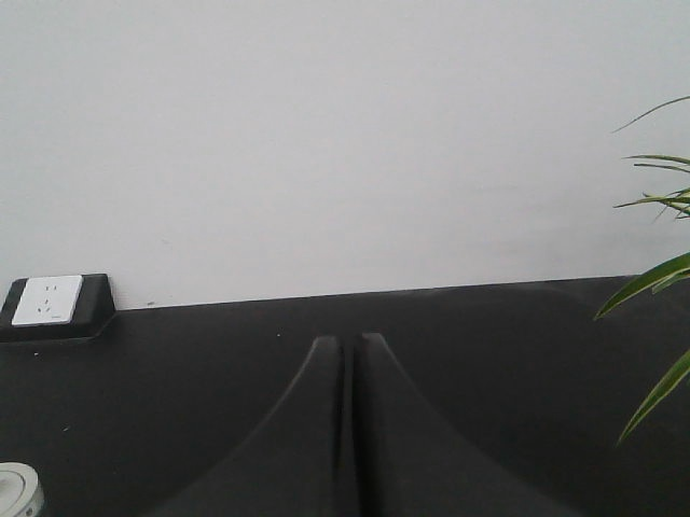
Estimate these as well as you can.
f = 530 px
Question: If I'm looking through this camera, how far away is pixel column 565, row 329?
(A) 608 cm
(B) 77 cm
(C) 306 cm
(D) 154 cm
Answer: B

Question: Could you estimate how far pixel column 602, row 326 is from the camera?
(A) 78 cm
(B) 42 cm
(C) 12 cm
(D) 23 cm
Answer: A

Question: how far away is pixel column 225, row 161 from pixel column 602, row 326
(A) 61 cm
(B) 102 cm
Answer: A

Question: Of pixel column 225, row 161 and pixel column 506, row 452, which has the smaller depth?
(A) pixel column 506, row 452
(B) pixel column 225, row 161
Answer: A

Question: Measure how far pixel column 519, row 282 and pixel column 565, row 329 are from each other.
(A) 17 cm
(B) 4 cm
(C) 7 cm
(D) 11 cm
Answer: A

